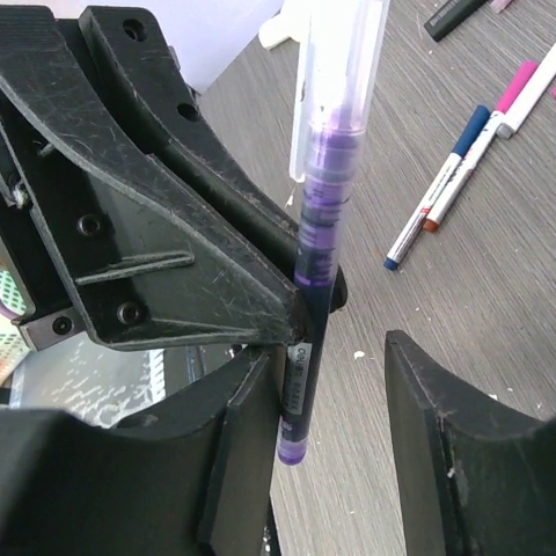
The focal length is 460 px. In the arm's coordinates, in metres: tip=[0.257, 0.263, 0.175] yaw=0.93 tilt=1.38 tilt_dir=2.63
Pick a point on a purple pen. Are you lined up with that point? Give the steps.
Purple pen: at (345, 28)
Where the gripper would land if lowered vertically: (334, 337)
Offset right in the picture ≈ 0.055 m
Offset up in the picture ≈ 0.018 m
Picture right, in the arm's axes = (cos(yaw), sin(yaw)) = (cos(0.93), sin(0.93)) = (0.598, 0.802)
Picture up, in the arm's axes = (-sin(yaw), cos(yaw)) = (-0.802, 0.598)
Move = offset right × picture right + offset up × picture up = 0.055 × (0.598, 0.802) + 0.018 × (-0.802, 0.598) = (0.018, 0.055) m
Goal = tip + move = (0.257, 0.263) + (0.018, 0.055) = (0.275, 0.318) m
Distance to move = √(0.018² + 0.055²) = 0.058 m
Lined up (within 0.02 m)? 0.058 ≥ 0.02, so no
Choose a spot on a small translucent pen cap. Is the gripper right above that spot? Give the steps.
Small translucent pen cap: at (338, 57)
Where the gripper would land if lowered vertically: (334, 337)
Offset right in the picture ≈ 0.053 m
Offset up in the picture ≈ 0.016 m
Picture right, in the arm's axes = (cos(yaw), sin(yaw)) = (cos(0.93), sin(0.93)) = (0.598, 0.802)
Picture up, in the arm's axes = (-sin(yaw), cos(yaw)) = (-0.802, 0.598)
Move = offset right × picture right + offset up × picture up = 0.053 × (0.598, 0.802) + 0.016 × (-0.802, 0.598) = (0.019, 0.052) m
Goal = tip + move = (0.257, 0.263) + (0.019, 0.052) = (0.276, 0.315) m
Distance to move = √(0.019² + 0.052²) = 0.055 m
Lined up (within 0.02 m)? 0.055 ≥ 0.02, so no
